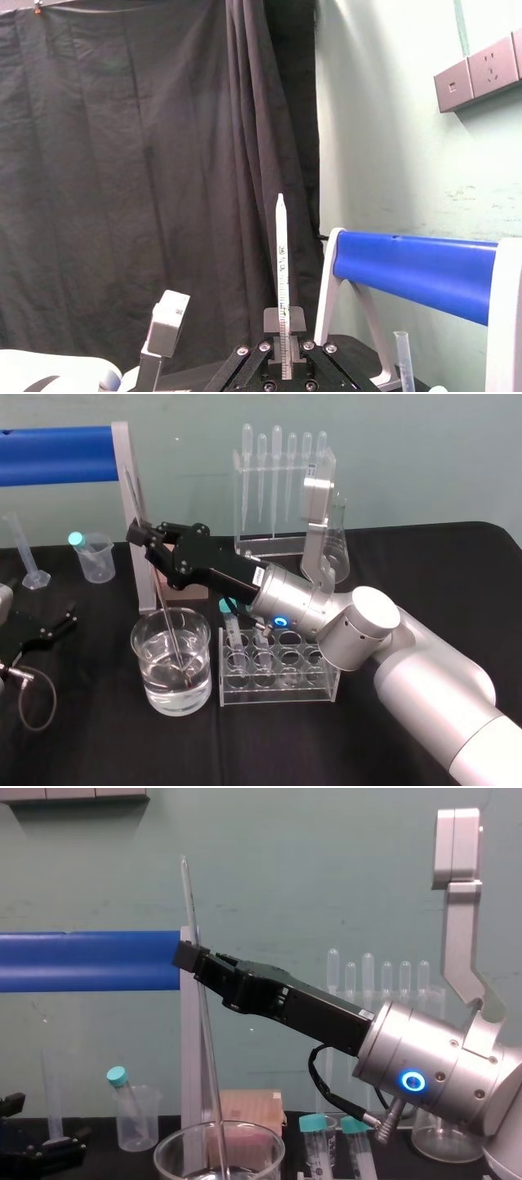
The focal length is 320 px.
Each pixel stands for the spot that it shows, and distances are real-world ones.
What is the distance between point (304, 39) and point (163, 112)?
59.7cm

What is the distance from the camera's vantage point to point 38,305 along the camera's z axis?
1.150 metres

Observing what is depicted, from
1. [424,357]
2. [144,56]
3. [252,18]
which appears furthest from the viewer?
[144,56]

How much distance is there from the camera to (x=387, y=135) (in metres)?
0.950

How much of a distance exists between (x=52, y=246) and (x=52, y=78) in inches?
24.17

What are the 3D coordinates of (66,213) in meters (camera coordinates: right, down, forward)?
(-0.719, 0.045, 1.159)

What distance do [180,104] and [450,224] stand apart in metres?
0.951

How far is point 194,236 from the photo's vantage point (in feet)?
3.842

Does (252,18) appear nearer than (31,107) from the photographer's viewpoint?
Yes

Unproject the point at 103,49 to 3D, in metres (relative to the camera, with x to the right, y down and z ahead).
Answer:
(-0.592, -0.561, 1.176)

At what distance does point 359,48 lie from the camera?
40.45 inches

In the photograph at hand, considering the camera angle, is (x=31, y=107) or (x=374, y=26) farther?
(x=31, y=107)

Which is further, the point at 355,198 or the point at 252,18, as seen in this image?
the point at 355,198

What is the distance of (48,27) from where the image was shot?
3.862ft

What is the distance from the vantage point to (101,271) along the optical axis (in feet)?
3.803

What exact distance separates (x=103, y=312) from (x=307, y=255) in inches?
30.94

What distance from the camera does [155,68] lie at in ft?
3.873

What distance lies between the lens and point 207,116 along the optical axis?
46.70 inches

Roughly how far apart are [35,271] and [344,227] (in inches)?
45.49

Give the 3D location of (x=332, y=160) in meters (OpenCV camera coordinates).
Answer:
(0.273, -0.161, 1.272)

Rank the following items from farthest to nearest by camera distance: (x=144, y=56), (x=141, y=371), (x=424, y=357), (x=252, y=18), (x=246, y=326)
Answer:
(x=144, y=56)
(x=246, y=326)
(x=252, y=18)
(x=424, y=357)
(x=141, y=371)

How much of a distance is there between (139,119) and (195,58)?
30.8 cm

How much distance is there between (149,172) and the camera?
1171 mm
